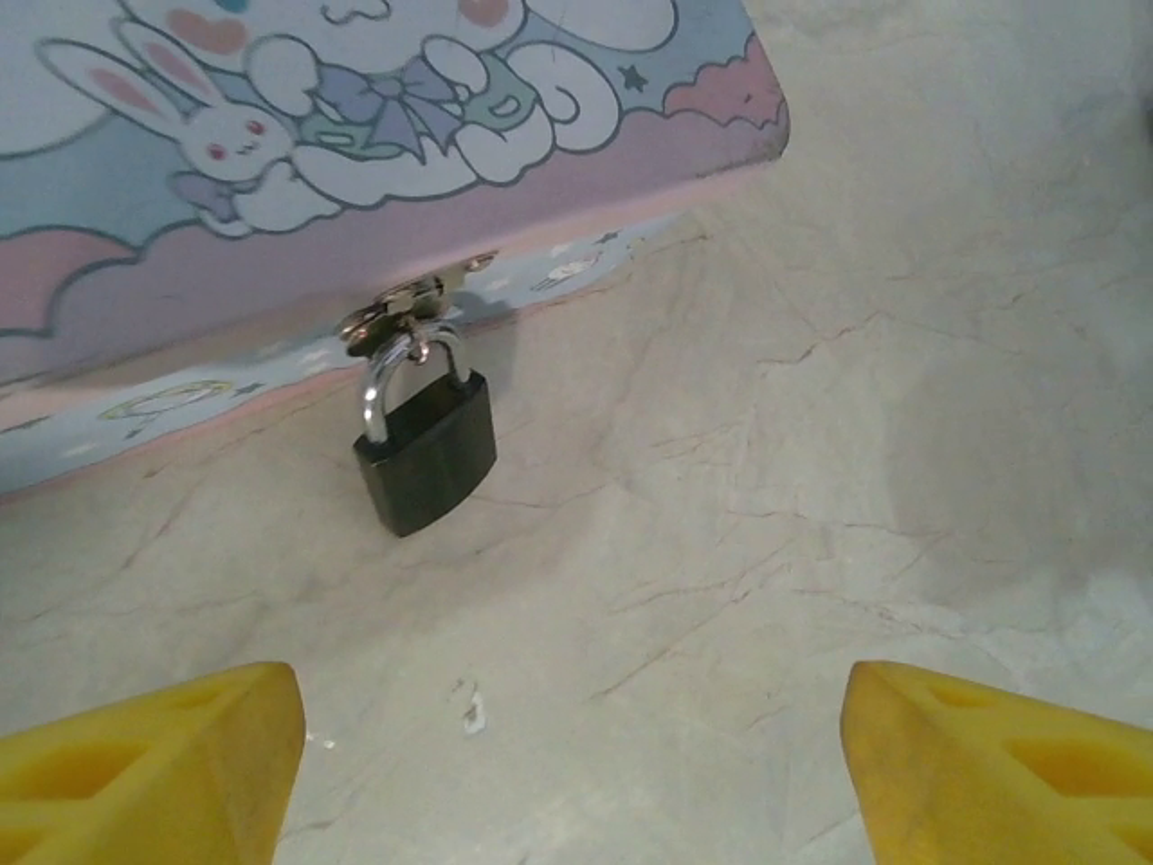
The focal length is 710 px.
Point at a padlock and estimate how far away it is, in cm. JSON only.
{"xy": [426, 451], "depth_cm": 14.6}
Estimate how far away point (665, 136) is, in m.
0.13
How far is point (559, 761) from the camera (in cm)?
17.4
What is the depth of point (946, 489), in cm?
26.4
